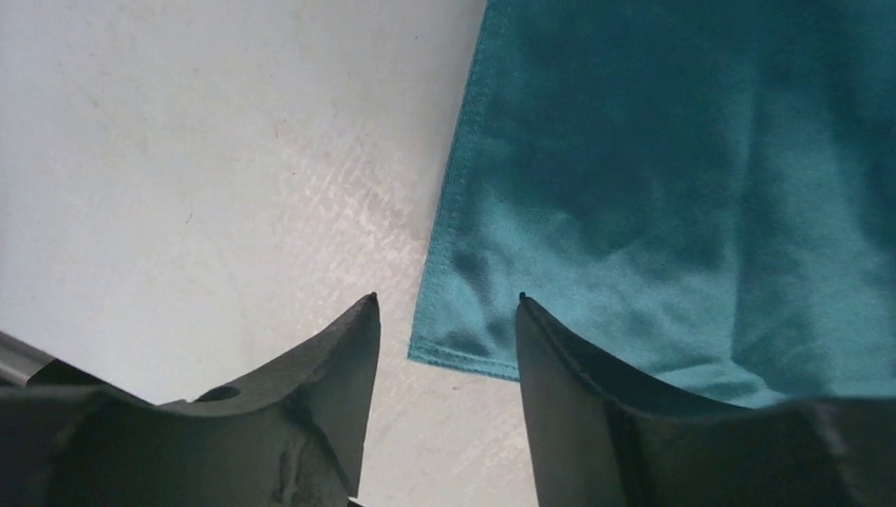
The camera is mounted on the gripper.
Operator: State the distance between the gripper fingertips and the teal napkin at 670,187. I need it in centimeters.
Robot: About 8.4 cm
